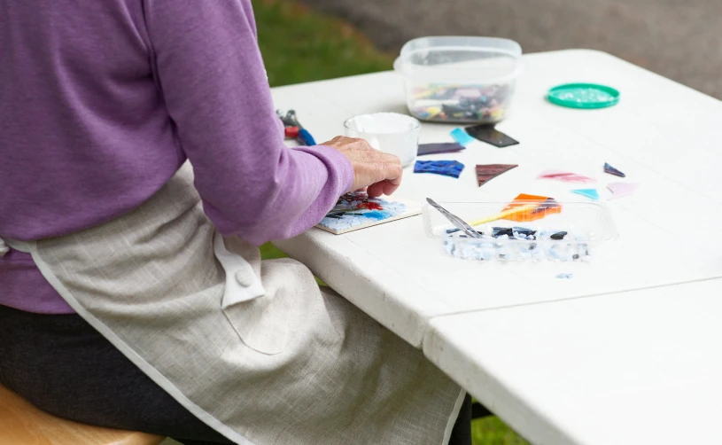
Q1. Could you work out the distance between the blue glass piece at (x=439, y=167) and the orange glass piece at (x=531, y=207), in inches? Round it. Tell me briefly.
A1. Straight-line distance, the blue glass piece at (x=439, y=167) to the orange glass piece at (x=531, y=207): 6 inches.

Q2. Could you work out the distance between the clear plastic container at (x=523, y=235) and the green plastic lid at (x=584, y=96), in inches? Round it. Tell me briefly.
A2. Straight-line distance, the clear plastic container at (x=523, y=235) to the green plastic lid at (x=584, y=96): 19 inches.

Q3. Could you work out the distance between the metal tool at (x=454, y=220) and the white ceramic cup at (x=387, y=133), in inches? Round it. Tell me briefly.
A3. Straight-line distance, the metal tool at (x=454, y=220) to the white ceramic cup at (x=387, y=133): 7 inches.

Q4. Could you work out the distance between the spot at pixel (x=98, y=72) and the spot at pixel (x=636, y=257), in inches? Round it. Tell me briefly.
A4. Straight-line distance, the spot at pixel (x=98, y=72) to the spot at pixel (x=636, y=257): 22 inches.

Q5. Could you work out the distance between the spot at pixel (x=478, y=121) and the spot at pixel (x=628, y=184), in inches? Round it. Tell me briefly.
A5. Straight-line distance, the spot at pixel (x=478, y=121) to the spot at pixel (x=628, y=184): 10 inches.

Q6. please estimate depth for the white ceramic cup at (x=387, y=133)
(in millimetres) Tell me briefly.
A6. The white ceramic cup at (x=387, y=133) is at a depth of 1611 millimetres.

